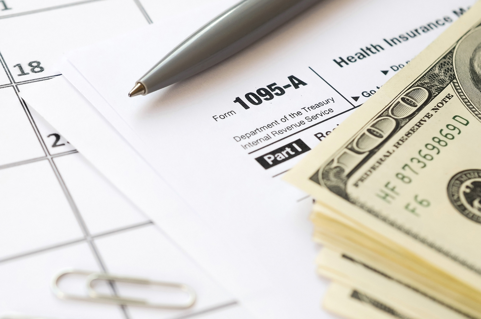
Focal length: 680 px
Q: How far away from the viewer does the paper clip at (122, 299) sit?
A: 14.1 centimetres
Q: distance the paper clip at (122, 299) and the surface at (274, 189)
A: 4.3 centimetres
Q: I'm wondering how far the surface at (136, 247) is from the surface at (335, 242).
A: 4.3 centimetres
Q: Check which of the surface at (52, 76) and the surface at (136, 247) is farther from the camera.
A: the surface at (52, 76)
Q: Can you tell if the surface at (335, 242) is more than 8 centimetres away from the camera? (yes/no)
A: yes
